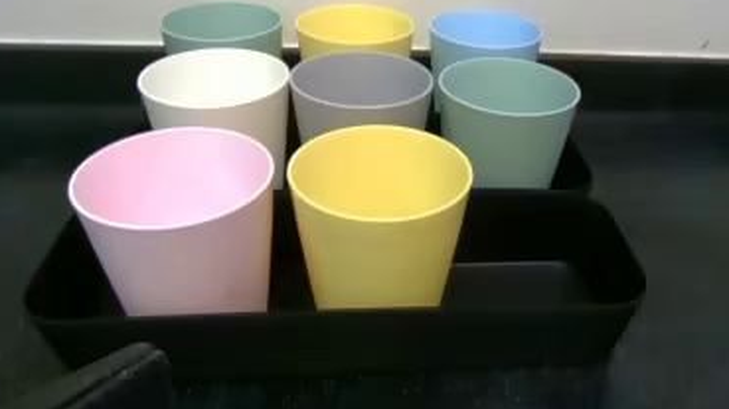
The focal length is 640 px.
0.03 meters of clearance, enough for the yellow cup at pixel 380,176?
No.

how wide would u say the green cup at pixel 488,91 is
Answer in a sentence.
That'd be about 0.065 meters.

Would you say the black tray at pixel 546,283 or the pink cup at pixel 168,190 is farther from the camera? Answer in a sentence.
The black tray is more distant.

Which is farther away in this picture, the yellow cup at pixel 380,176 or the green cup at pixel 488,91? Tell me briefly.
The green cup, by depth.

